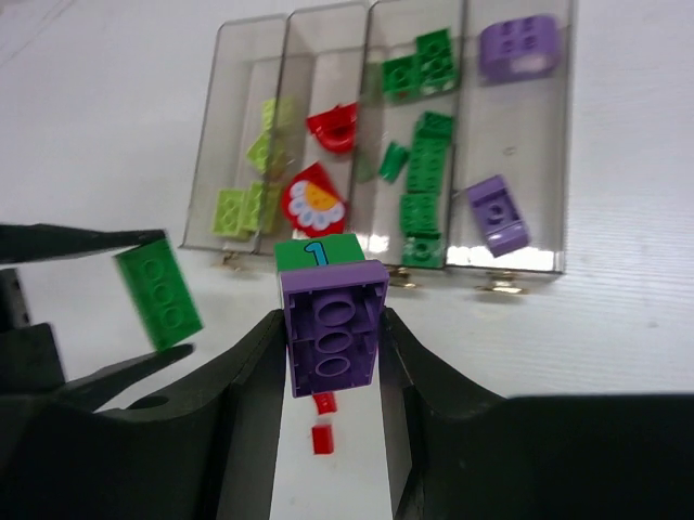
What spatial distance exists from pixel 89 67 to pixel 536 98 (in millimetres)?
551

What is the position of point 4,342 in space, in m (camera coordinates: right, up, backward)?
(-0.175, -0.041, -0.215)

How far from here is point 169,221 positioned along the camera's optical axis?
0.480 meters

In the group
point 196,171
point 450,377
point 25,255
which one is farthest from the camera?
point 196,171

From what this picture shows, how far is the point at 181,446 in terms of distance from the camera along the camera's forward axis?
54mm

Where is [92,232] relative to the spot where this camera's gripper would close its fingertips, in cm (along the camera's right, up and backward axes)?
(-13.0, 3.5, -7.4)

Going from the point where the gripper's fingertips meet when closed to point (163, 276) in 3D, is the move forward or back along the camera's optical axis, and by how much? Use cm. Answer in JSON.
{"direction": "forward", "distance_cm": 10.8}

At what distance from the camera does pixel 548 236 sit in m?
0.346

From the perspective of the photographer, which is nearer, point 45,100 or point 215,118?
point 215,118

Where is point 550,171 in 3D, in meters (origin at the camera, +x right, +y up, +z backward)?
(0.166, 0.076, -0.352)

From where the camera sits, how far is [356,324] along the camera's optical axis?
0.147 metres

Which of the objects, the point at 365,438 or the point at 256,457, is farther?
the point at 365,438

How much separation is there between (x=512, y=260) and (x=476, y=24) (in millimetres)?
210

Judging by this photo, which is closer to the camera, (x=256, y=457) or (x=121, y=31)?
(x=256, y=457)

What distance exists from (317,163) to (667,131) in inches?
11.26

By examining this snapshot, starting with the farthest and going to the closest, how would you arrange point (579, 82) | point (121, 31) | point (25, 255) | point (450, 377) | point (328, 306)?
point (121, 31) > point (579, 82) > point (25, 255) > point (328, 306) > point (450, 377)

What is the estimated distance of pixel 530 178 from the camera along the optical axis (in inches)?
14.04

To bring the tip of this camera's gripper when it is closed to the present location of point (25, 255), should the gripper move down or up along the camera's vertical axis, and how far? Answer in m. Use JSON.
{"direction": "up", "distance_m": 0.023}

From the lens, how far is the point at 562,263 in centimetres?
34.0

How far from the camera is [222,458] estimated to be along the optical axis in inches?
2.81

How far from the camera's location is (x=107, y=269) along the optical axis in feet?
1.648

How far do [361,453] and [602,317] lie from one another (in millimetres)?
228

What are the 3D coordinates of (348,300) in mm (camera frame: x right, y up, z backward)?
(0, -12, -135)

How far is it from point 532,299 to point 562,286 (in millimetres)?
24

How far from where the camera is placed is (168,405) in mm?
69

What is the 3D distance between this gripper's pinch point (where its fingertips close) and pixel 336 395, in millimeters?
261

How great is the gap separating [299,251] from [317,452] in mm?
282
